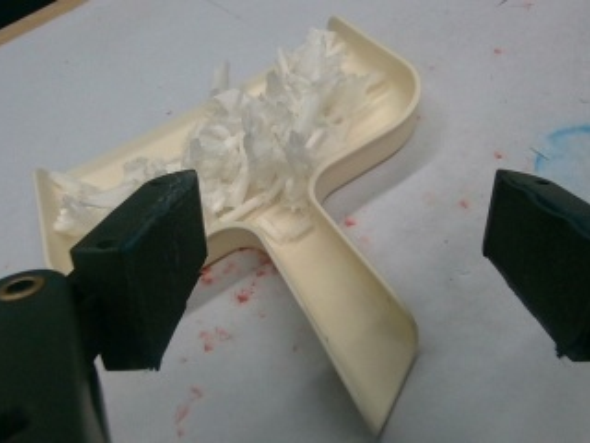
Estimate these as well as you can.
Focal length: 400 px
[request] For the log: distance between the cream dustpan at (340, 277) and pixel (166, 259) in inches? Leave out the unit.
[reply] 3.0
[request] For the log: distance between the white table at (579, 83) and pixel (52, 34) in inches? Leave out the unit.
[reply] 14.5
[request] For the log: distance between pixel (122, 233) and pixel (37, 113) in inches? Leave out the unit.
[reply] 9.5
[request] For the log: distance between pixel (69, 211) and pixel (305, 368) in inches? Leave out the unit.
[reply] 4.8
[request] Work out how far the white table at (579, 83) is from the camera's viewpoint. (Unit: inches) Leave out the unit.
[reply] 6.7
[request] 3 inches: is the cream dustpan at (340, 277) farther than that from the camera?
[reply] Yes
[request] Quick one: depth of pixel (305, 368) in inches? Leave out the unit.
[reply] 5.2
